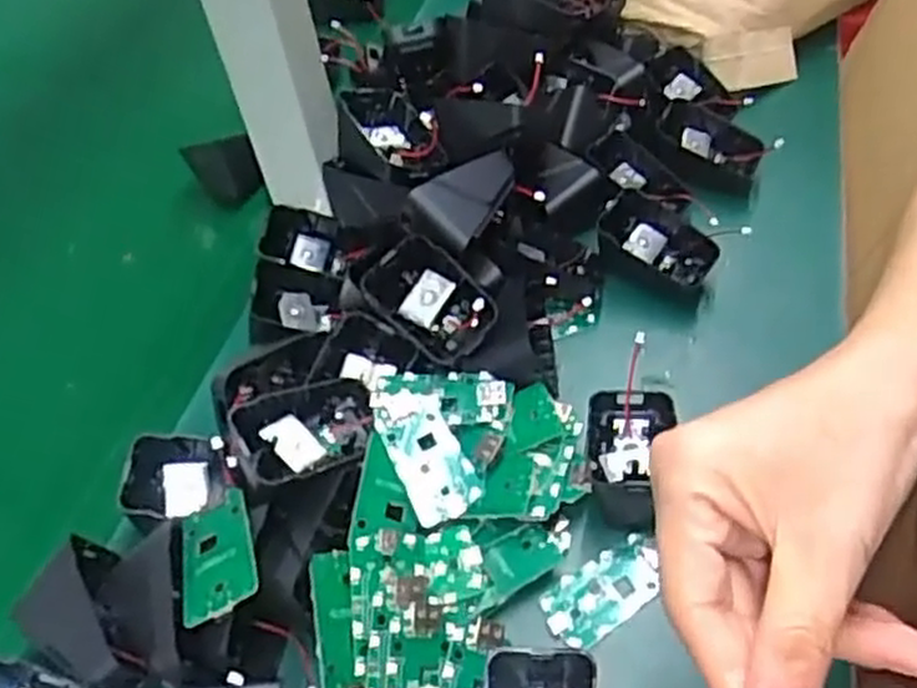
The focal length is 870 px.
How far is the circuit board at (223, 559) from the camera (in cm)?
36.8
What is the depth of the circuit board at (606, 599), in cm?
39.4
